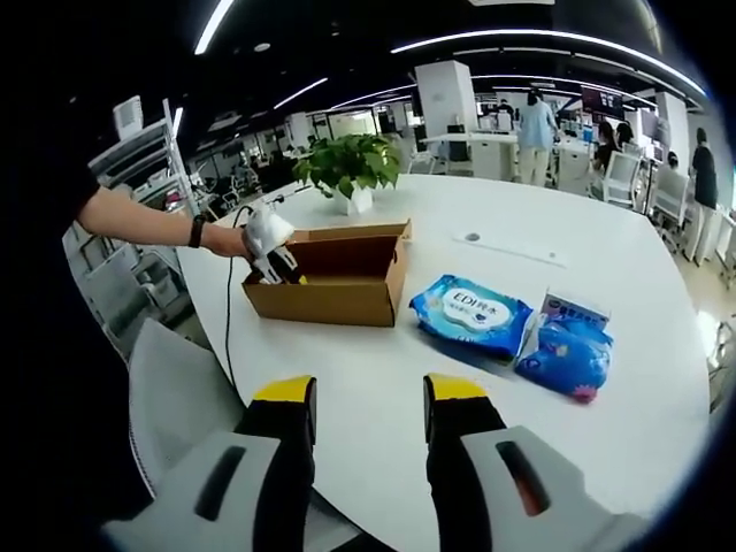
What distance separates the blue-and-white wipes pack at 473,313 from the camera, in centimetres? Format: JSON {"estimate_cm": 32.7}
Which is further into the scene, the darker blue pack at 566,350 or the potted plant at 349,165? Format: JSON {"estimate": "potted plant"}
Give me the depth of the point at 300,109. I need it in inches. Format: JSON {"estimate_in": 193.1}
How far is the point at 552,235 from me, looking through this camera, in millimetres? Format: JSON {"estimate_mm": 506}
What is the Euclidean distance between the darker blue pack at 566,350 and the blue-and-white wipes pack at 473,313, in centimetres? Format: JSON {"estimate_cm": 15.0}
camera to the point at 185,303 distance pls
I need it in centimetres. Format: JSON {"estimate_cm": 195.3}
